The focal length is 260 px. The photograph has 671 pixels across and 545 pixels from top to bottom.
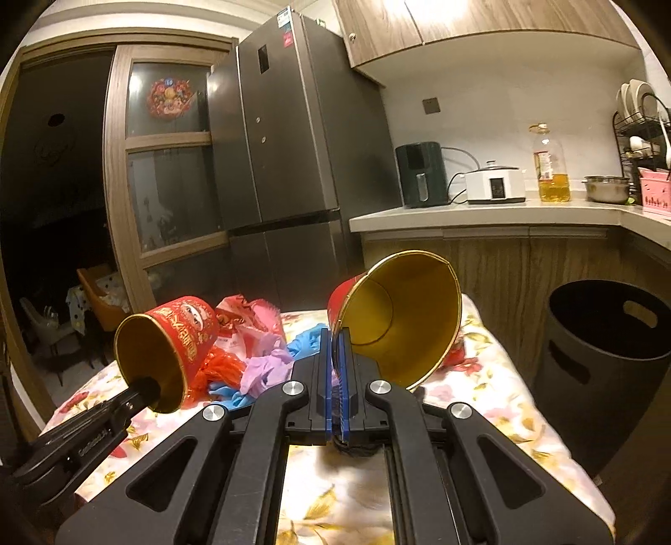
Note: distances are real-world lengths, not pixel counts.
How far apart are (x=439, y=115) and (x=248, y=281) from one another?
4.400ft

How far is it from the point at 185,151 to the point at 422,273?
4.875 feet

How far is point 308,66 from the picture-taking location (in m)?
0.751

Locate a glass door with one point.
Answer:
(168, 168)

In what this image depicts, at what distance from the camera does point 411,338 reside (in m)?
0.157

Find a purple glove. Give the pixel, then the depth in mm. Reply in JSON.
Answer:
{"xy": [269, 361], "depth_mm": 297}

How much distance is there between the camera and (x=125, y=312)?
1.391 m

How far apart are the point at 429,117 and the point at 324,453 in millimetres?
1466

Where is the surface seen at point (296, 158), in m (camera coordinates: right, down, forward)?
(-0.135, -0.419, 0.868)

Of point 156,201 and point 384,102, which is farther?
point 384,102

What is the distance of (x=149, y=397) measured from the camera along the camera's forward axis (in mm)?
138

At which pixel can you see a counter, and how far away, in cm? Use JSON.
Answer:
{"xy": [482, 214], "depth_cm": 67.6}

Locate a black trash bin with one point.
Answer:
[604,356]

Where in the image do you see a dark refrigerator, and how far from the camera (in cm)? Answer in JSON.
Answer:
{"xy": [285, 168], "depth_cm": 90.9}

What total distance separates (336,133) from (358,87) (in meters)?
0.395

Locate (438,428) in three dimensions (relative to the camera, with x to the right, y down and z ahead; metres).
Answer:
(0.034, 0.049, 0.067)

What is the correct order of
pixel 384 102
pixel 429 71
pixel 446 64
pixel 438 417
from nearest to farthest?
1. pixel 438 417
2. pixel 446 64
3. pixel 429 71
4. pixel 384 102

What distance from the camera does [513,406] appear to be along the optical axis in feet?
0.648

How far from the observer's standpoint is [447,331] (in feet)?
0.458

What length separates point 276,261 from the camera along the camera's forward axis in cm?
110.0

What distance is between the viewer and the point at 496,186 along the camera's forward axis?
80.5 cm

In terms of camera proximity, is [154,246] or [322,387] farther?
[154,246]
